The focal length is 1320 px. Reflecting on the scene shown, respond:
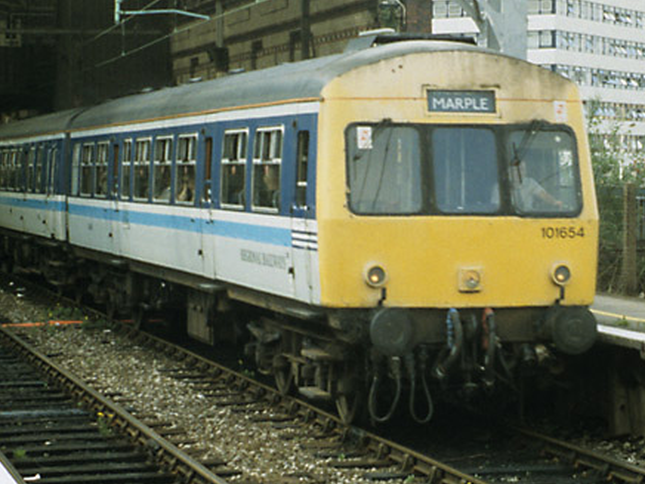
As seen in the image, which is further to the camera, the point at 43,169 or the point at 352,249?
the point at 43,169

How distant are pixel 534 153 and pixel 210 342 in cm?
517

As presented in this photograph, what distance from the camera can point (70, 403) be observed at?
1333cm

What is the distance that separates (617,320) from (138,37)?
2457cm

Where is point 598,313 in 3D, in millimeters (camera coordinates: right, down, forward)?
(3136, 808, 14890)

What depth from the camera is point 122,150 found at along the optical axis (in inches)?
697

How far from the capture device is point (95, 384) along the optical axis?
1428 cm

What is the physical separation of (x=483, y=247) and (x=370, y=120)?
1.40m

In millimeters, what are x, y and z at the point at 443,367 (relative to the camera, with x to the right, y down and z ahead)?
(985, 1026, 10757)

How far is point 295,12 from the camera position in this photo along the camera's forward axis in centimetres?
2745

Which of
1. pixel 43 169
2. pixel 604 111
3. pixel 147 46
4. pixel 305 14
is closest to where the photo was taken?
pixel 43 169

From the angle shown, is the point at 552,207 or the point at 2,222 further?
the point at 2,222

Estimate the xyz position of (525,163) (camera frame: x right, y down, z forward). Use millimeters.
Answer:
(1738, -669, 11186)

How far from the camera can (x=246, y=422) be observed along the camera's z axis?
39.5 feet

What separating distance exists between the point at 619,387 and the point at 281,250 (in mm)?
3374

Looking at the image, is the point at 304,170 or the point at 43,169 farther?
the point at 43,169

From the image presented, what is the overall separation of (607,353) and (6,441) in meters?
5.43

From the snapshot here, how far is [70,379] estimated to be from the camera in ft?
46.1

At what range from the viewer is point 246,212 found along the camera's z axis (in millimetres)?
12610

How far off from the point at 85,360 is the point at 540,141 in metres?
7.08

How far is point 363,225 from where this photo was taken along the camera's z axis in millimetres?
10560

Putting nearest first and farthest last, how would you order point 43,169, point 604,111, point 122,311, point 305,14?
point 122,311
point 43,169
point 305,14
point 604,111

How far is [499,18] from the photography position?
814 inches
